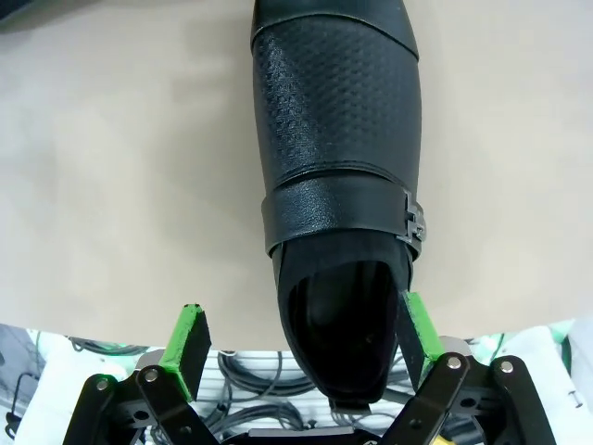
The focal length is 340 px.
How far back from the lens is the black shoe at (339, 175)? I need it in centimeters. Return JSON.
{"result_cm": 13.3}
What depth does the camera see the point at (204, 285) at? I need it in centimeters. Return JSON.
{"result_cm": 25.1}
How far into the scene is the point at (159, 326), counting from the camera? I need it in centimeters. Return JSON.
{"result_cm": 27.3}
